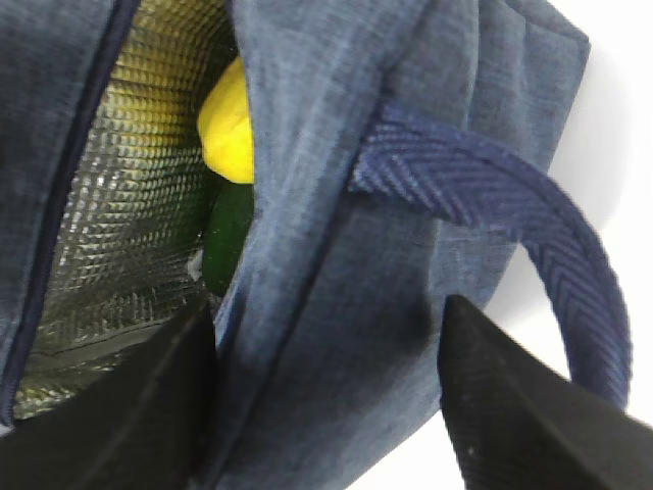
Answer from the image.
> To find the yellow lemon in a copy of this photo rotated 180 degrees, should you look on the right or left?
Right
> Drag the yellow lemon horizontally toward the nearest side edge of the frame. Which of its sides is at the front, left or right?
Left
